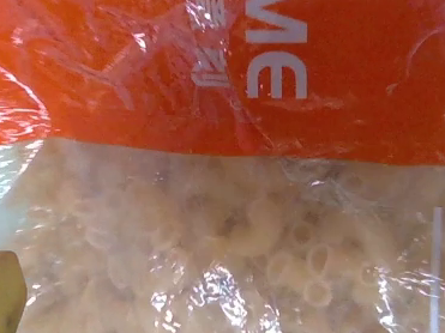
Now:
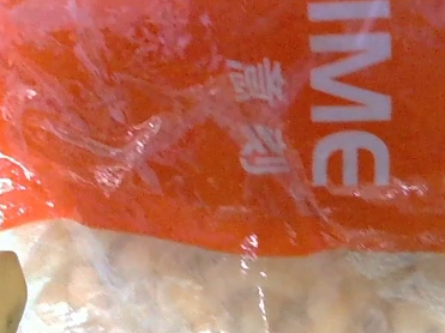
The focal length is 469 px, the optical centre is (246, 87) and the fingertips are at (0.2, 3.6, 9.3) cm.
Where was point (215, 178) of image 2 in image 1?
[172, 93]
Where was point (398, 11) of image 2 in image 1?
out of view
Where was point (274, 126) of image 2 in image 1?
[217, 47]
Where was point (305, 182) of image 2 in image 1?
[241, 95]
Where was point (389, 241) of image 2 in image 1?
[308, 147]
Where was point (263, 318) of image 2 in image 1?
[211, 221]
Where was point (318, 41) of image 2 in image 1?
out of view
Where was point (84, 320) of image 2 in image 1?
[67, 219]
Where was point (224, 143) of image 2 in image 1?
[181, 62]
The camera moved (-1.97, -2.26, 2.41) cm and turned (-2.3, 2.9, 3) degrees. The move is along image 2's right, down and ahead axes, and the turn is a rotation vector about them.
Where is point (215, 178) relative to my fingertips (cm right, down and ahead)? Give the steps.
Same point in image 1: (172, 93)
Lens distortion: small
Corrected for the turn = (172, 93) rotated by (2.3, -2.9, -3) degrees = (147, 79)
Parallax in y = 79 - 178 = -99 px
Pixels from centre = 79 - 87 = -8 px
Depth = (focal length · move down - pixels from centre · move ahead) / parallax = (469 · (-2.26) - (-8) · 2.41) / (-99) = (-1059.94 - (-19.28)) / (-99) = -1040.66 / (-99) = 10.5 cm
Right of the camera = (x - centre x) · depth / focal length = (215 - 246) · 10.5 / 469 = -0.7 cm
Down from the camera = (y - centre y) · depth / focal length = (178 - 87) · 10.5 / 469 = 2.0 cm
From the fingertips = (right, down, depth) - fingertips = (-0.7, 2.0, 10.5) - (0.2, 3.6, 9.3) = (-0.9, -1.6, 1.2) cm
Between the fingers? no
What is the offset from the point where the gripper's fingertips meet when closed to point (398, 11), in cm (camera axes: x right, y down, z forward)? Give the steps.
Same point in image 1: out of view, so can't triangulate
Depth ≈ 8.8 cm
Right of the camera = (x - centre x) · depth / focal length = (398 - 246) · 8.8 / 469 = 2.9 cm
Down from the camera = (y - centre y) · depth / focal length = (11 - 87) · 8.8 / 469 = -1.4 cm
From the fingertips = (right, down, depth) - fingertips = (2.9, -1.4, 8.8) - (0.2, 3.6, 9.3) = (2.7, -5.0, -0.5) cm
Between the fingers? no
